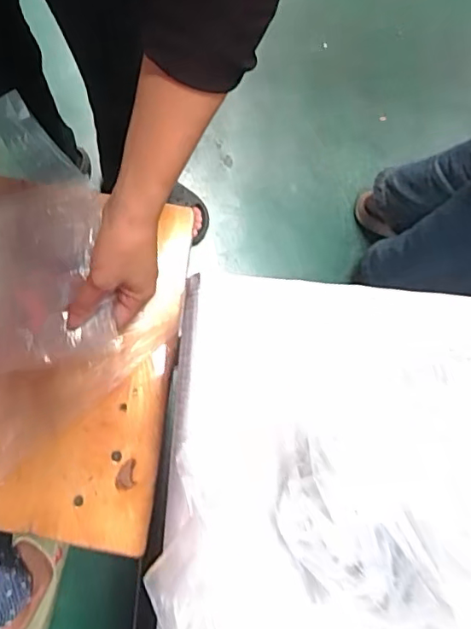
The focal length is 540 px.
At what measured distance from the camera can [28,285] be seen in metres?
0.43

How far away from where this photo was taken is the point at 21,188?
0.48 m

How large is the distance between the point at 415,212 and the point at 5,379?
769mm

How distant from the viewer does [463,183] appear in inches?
34.70

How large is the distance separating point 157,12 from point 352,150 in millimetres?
1000

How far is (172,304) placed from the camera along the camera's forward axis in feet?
1.61

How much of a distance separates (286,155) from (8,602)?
0.95 metres

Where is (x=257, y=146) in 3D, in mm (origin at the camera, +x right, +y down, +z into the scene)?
(49, -379, 1174)

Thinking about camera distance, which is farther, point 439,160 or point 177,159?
point 439,160

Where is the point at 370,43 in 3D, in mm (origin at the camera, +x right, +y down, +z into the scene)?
(362, -726, 1401)

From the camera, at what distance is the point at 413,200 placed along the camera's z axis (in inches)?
38.91

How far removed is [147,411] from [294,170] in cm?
83.8

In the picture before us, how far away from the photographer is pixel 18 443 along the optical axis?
0.46 m

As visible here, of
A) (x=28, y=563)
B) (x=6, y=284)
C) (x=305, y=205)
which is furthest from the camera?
(x=305, y=205)

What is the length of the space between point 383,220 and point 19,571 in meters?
0.88

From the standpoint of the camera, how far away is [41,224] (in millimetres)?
451

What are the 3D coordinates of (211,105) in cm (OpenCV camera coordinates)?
(-1.5, -13.5, 33.0)

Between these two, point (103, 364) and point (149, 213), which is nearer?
point (149, 213)

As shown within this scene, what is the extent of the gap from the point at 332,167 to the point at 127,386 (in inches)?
35.15

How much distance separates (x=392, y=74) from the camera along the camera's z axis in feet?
4.58

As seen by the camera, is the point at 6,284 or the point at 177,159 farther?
the point at 6,284

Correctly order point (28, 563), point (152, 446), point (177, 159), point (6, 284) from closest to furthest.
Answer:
point (177, 159) < point (6, 284) < point (152, 446) < point (28, 563)

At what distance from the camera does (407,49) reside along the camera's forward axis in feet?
4.53
